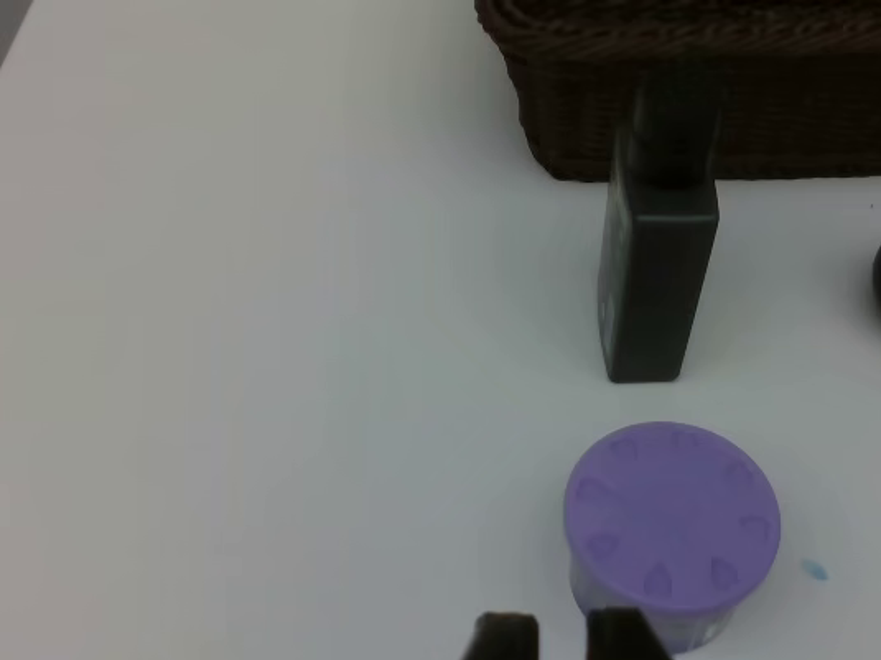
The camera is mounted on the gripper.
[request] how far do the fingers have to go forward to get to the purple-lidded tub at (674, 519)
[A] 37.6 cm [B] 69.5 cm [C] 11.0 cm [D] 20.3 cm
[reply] [D]
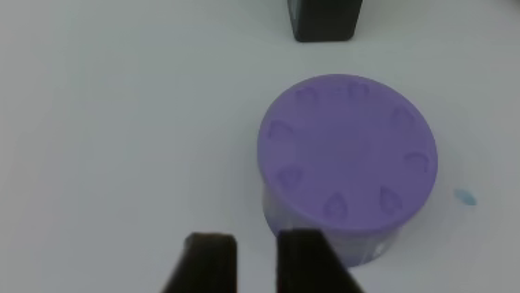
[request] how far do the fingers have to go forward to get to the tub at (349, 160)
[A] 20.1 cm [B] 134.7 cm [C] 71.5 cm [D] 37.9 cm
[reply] [A]
